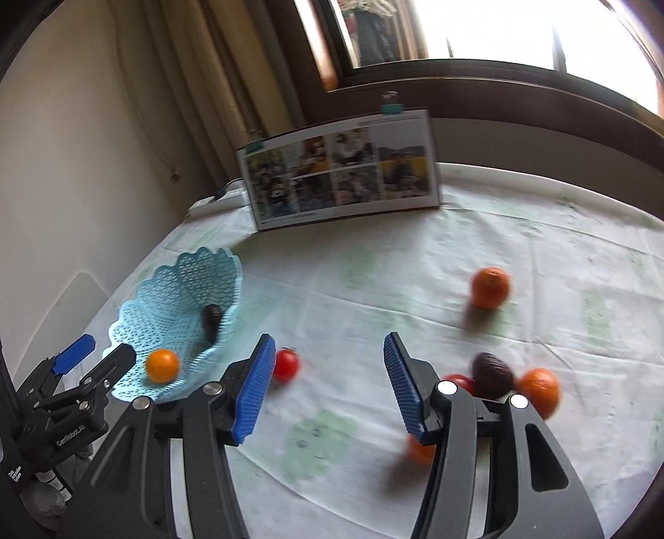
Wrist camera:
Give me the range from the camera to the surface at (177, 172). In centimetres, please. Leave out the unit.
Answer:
76.3
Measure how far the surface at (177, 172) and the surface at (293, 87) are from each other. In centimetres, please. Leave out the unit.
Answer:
50.6
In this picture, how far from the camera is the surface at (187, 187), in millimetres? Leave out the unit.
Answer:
811
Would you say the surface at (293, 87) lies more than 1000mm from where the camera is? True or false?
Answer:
False
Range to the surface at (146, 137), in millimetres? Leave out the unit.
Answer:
623
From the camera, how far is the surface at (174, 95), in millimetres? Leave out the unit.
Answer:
613
